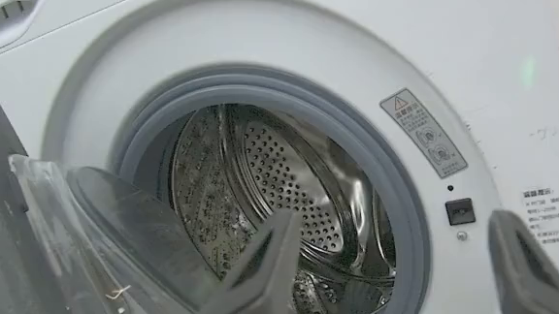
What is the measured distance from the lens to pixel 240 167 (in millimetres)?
505

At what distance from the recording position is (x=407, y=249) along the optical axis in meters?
0.406

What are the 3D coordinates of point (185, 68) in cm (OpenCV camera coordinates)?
(-8.0, -7.7, 45.8)

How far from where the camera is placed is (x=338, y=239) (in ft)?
1.561

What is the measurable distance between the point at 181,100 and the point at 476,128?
10.47 inches

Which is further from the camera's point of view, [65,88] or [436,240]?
[65,88]

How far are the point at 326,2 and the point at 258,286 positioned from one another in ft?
1.026

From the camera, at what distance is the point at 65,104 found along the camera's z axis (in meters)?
0.524

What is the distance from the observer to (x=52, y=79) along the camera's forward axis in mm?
513

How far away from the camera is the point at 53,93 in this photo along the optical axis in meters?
0.518

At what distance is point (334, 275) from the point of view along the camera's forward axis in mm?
489

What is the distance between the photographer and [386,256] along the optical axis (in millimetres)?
451

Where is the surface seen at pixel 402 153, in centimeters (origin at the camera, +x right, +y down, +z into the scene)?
(10.0, -0.3, 38.5)

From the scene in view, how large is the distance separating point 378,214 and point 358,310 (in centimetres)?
11.4

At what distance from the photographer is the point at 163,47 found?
0.462 m

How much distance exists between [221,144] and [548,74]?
12.38 inches

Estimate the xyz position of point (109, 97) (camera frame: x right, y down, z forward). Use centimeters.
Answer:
(-16.0, -5.6, 50.8)

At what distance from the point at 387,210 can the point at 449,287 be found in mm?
91

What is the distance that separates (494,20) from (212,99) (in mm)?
249
